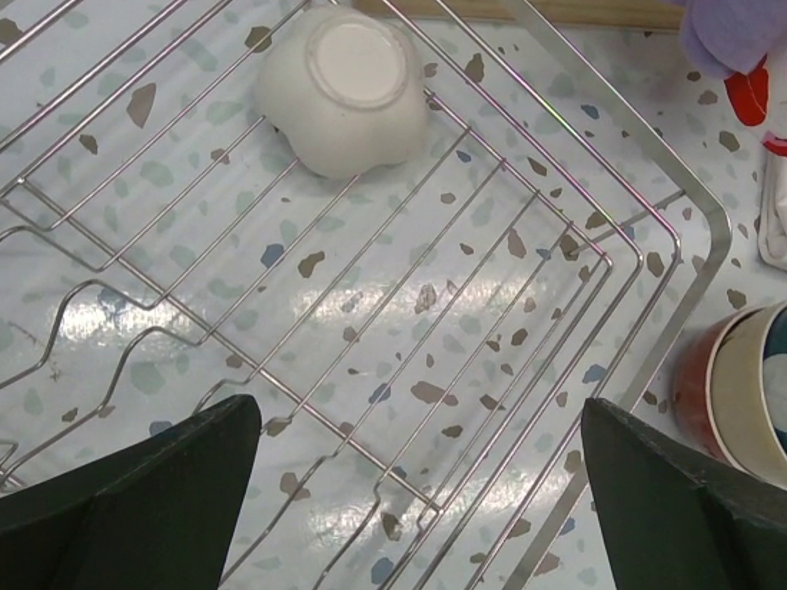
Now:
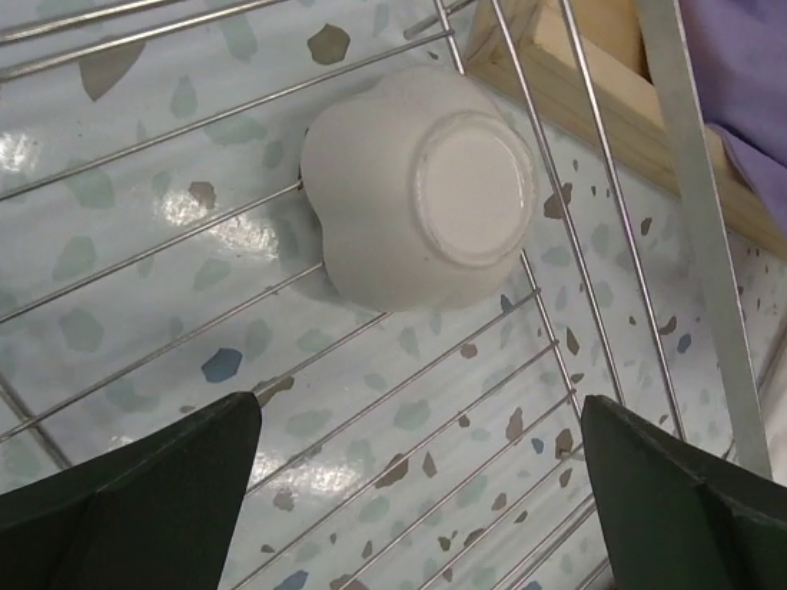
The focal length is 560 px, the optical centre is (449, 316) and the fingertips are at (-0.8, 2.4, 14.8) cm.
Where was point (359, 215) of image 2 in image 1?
[296, 111]
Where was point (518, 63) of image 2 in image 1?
out of view
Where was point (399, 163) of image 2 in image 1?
[298, 66]
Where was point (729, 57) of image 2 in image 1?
out of view
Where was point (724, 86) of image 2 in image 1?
out of view
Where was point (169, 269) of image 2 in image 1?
[218, 206]
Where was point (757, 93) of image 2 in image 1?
out of view
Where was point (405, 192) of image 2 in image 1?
[309, 80]
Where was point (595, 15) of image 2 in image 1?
out of view
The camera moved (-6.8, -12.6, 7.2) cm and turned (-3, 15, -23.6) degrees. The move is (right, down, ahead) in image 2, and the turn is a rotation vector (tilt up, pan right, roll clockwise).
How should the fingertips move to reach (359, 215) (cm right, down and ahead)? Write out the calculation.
Match in image 1: (296, 111)
Lens distortion: small
Corrected for the turn = (296, 111) rotated by (3, -15, 23.6) degrees = (239, -25)
Parallax in y = -25 - 215 = -240 px
Pixels from centre = -25 - 316 = -341 px
Depth = (focal length * move down - pixels from centre * move ahead) / parallax = (560 * (-12.6) - (-341) * 7.2) / (-240) = (-7056 - (-2455.2)) / (-240) = -4600.8 / (-240) = 19.2 cm
Right of the camera = (x - centre x) * depth / focal length = (359 - 449) * 19.2 / 560 = -3.1 cm
Down from the camera = (y - centre y) * depth / focal length = (215 - 316) * 19.2 / 560 = -3.5 cm
From the fingertips = (right, down, depth) - fingertips = (-3.1, -3.5, 19.2) - (-0.8, 2.4, 14.8) = (-2.3, -5.9, 4.4) cm
If I closed now, would that point be between the fingertips? no
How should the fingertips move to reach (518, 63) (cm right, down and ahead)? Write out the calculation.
Match in image 1: out of view, so can't triangulate
Depth ≈ 22.0 cm
Right of the camera = (x - centre x) * depth / focal length = (518 - 449) * 22.0 / 560 = 2.7 cm
Down from the camera = (y - centre y) * depth / focal length = (63 - 316) * 22.0 / 560 = -9.9 cm
From the fingertips = (right, down, depth) - fingertips = (2.7, -9.9, 22.0) - (-0.8, 2.4, 14.8) = (3.5, -12.3, 7.2) cm
If I closed now, would that point be between the fingertips? no
